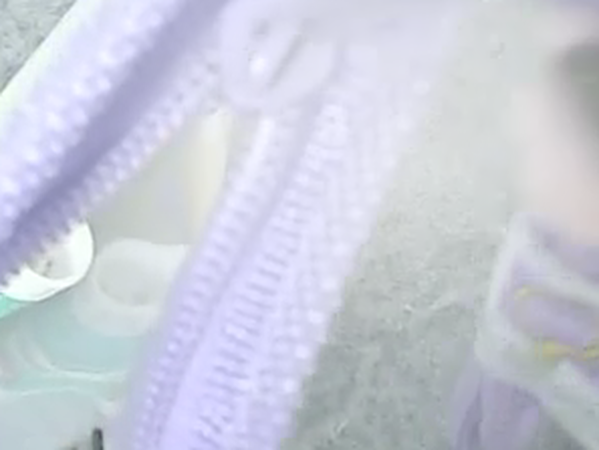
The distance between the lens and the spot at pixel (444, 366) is 226 millimetres.
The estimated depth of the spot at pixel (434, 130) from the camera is 253 millimetres.
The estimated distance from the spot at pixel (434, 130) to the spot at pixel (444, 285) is 45 millimetres.
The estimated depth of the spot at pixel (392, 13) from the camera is 74 millimetres.
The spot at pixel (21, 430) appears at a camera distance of 257 millimetres.
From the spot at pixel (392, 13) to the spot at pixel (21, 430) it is 217 millimetres.
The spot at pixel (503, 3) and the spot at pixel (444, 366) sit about 104 millimetres from each other.
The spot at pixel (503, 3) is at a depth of 265 millimetres.
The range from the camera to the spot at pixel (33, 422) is 257 millimetres.
